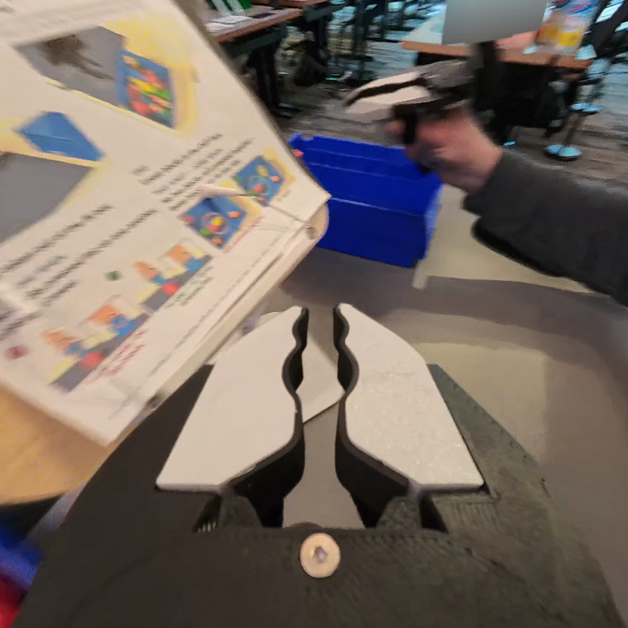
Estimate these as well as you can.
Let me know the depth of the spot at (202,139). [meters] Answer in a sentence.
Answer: The spot at (202,139) sits about 0.263 m away.
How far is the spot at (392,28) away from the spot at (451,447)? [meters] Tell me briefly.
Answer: approx 6.717 m
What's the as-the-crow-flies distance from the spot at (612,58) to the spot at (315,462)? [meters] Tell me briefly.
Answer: Somewhere around 4.473 m.
